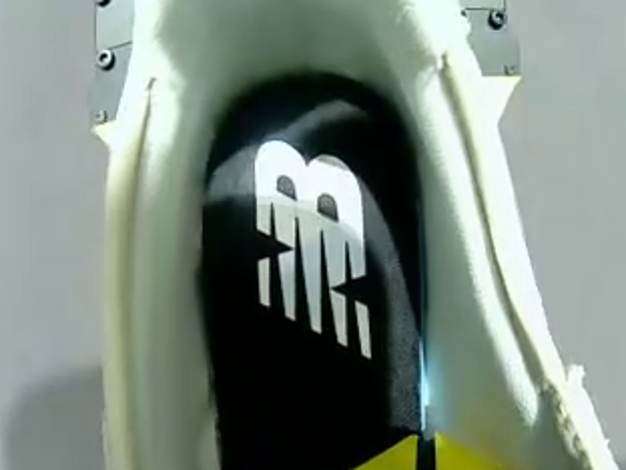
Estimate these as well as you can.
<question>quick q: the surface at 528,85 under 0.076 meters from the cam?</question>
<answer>No</answer>
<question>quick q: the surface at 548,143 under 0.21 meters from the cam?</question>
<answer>Yes</answer>
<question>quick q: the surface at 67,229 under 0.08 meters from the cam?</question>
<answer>No</answer>
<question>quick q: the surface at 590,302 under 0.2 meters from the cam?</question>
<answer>Yes</answer>
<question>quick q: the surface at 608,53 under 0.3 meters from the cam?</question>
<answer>Yes</answer>
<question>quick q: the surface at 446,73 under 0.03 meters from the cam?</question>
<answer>No</answer>
